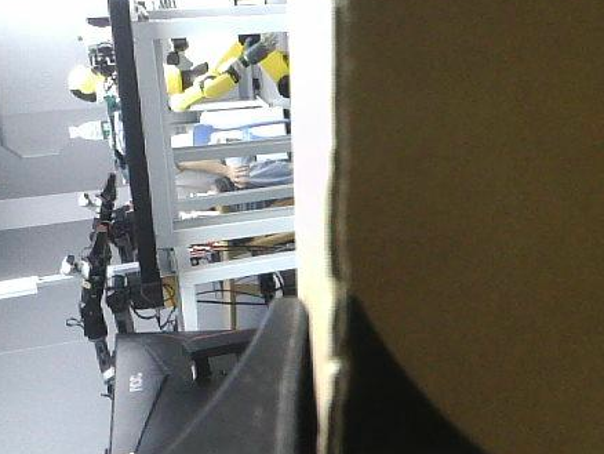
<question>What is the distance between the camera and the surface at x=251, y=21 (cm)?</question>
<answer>approx. 168.2 cm</answer>
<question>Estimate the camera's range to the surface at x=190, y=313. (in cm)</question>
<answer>approx. 211.2 cm</answer>
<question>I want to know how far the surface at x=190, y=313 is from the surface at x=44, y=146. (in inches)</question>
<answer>approx. 143.1 in</answer>
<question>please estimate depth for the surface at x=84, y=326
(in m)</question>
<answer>approx. 1.976 m</answer>
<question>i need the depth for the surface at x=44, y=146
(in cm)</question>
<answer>approx. 523.9 cm</answer>
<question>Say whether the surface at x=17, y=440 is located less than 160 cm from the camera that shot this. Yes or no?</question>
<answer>no</answer>
